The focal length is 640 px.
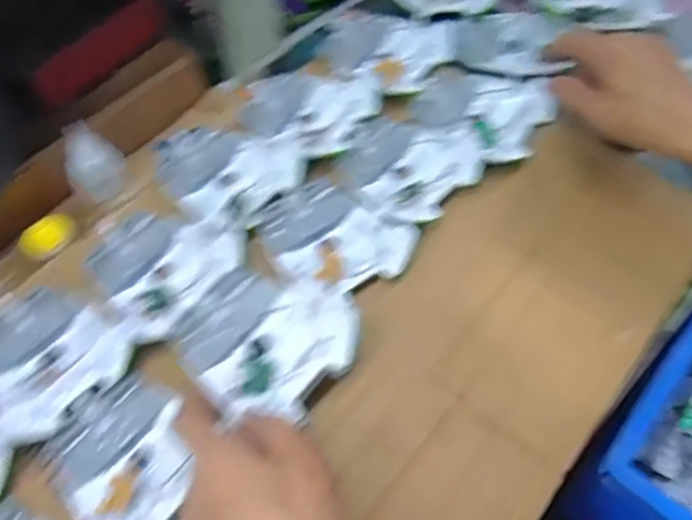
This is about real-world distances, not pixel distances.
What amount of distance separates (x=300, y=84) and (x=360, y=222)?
0.169 m

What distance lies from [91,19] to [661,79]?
453 millimetres

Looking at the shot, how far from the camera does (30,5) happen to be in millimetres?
558

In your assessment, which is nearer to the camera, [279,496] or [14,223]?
[279,496]

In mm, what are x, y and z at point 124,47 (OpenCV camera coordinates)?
(-187, -179, 544)

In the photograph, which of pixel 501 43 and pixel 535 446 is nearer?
pixel 535 446

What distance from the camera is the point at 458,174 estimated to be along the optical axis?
528 millimetres

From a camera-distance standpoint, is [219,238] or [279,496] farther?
[219,238]

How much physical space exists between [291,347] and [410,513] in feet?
0.424

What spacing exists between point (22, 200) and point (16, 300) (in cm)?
8.8

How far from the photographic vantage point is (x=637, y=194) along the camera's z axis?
54.4 cm

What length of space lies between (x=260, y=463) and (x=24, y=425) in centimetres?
18.3

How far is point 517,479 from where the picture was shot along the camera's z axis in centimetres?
41.6

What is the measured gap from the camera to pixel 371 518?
39.2 cm

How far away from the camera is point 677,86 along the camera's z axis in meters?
0.454

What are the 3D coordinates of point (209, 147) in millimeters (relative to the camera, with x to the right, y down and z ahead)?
(-116, -96, 548)

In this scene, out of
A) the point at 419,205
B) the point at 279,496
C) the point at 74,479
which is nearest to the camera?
the point at 279,496

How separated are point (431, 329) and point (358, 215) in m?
0.110

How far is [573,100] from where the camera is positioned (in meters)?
0.497

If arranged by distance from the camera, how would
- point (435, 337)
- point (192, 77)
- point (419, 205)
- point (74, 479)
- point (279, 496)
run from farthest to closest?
point (192, 77) → point (419, 205) → point (435, 337) → point (74, 479) → point (279, 496)

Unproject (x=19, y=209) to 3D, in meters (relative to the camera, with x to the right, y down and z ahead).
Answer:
(-0.259, -0.040, 0.512)

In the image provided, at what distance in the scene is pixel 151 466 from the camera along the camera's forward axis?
0.419 meters

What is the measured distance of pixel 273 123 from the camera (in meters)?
0.562
